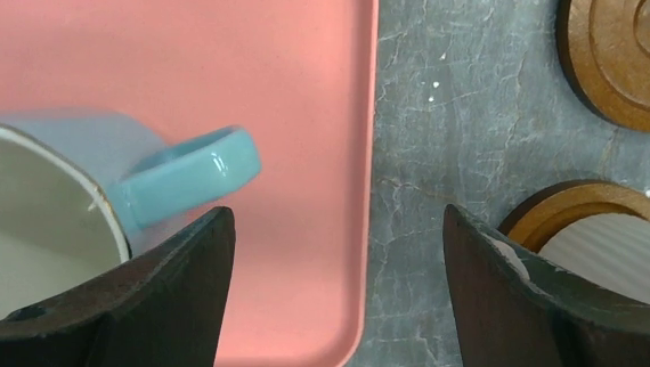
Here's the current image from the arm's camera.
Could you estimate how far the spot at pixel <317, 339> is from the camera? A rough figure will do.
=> The spot at pixel <317, 339> sits about 26 cm away.
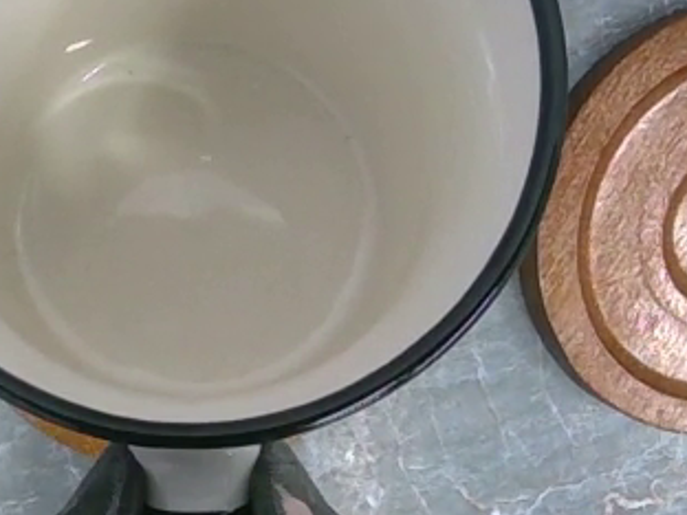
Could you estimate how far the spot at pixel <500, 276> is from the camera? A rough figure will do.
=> The spot at pixel <500, 276> sits about 12 cm away.
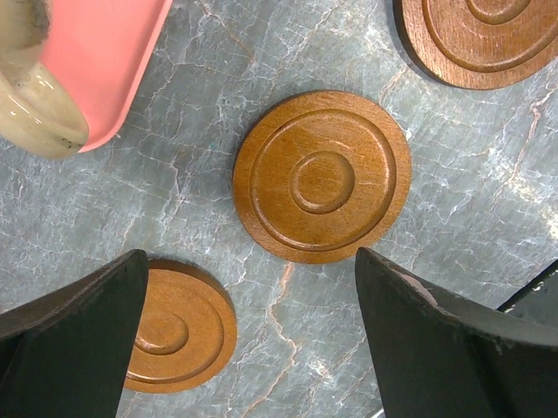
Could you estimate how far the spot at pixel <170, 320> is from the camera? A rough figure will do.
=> The spot at pixel <170, 320> sits about 26 cm away.
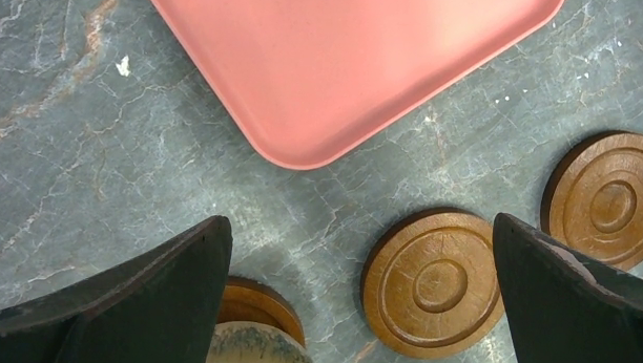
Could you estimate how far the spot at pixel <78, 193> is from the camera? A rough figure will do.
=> The spot at pixel <78, 193> sits about 27 cm away.
